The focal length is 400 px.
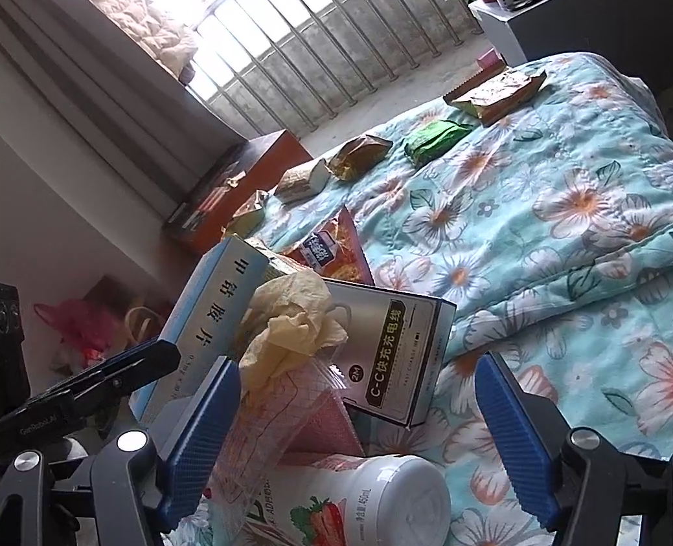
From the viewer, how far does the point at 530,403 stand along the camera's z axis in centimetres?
8.5

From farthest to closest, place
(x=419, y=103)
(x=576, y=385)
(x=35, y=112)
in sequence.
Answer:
(x=419, y=103) → (x=35, y=112) → (x=576, y=385)

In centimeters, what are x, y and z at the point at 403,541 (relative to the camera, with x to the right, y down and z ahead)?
(2.9, 12.4, 15.1)

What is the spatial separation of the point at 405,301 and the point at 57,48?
160.5 cm

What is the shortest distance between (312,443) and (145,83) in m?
1.475

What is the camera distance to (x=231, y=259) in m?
0.236

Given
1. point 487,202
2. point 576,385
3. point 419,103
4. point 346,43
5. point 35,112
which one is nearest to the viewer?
point 576,385

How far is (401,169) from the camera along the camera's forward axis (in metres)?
0.433

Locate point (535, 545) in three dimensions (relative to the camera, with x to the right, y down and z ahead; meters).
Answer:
(0.096, 0.137, 0.145)

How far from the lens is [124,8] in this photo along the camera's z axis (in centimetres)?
154.1

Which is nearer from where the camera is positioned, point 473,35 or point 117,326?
point 117,326

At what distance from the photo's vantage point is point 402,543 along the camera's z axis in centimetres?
15.0

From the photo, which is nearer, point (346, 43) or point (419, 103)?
point (419, 103)

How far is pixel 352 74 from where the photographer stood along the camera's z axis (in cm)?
222.9

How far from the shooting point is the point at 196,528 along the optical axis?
297 mm

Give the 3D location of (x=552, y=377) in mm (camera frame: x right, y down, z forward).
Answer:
(123, 61, 199)

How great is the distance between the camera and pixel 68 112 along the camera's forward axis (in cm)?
118.6

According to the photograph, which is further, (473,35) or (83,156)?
(473,35)

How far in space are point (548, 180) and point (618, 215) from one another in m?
0.071

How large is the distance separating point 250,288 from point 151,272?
51.87 inches

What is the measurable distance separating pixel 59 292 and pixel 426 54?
2.300 metres

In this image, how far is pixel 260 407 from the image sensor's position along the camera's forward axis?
0.663ft

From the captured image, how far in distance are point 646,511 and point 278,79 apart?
2598 mm
